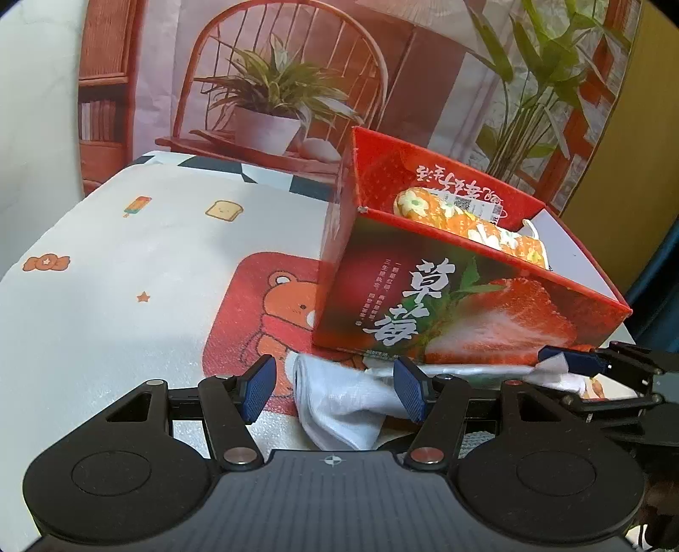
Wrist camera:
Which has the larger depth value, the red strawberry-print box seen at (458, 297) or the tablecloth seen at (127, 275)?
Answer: I think the tablecloth.
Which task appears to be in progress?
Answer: Handling a white fabric item
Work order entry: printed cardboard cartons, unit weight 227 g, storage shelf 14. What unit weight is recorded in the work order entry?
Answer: The recorded unit weight is 227 g.
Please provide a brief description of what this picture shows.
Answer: A black robotic gripper with blue-tipped fingers is near a white fabric item, in front of a red strawberry-print box holding an orange patterned item, with a printed backdrop of plants and a chair behind.
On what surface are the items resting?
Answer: The items are resting on a white table covering printed with cartoon designs, including a bear.
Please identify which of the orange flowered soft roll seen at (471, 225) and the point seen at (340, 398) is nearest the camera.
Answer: Looks like the point seen at (340, 398).
